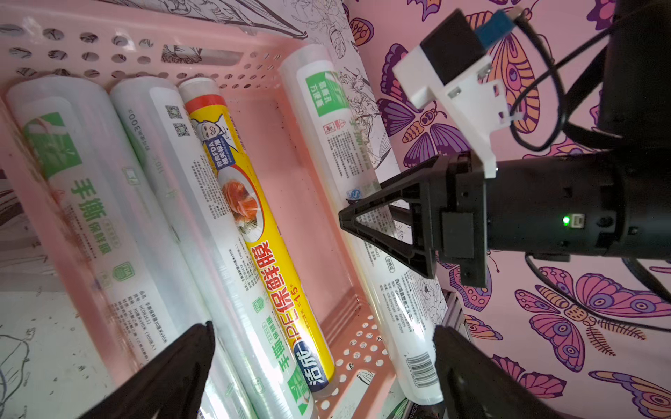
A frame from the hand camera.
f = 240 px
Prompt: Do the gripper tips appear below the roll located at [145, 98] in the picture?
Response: yes

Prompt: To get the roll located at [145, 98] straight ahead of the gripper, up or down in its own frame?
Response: up

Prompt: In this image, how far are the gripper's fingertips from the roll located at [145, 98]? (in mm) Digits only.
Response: 196

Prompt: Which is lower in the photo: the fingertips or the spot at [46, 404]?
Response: the spot at [46, 404]

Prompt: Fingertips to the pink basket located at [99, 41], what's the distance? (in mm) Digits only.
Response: 200

